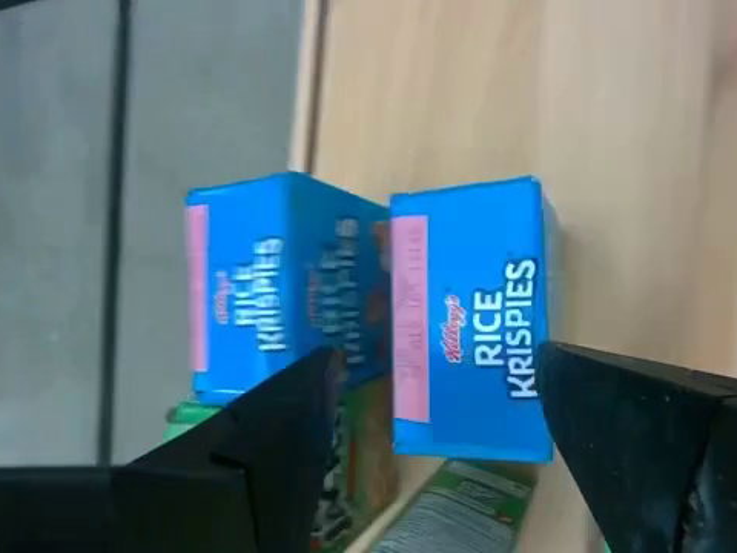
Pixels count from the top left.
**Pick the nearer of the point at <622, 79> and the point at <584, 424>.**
The point at <584, 424>

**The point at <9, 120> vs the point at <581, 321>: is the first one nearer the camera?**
Nope

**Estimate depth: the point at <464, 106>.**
25.7 cm

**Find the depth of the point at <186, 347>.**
142.5 cm

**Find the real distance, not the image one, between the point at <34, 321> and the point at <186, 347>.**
72.1 cm

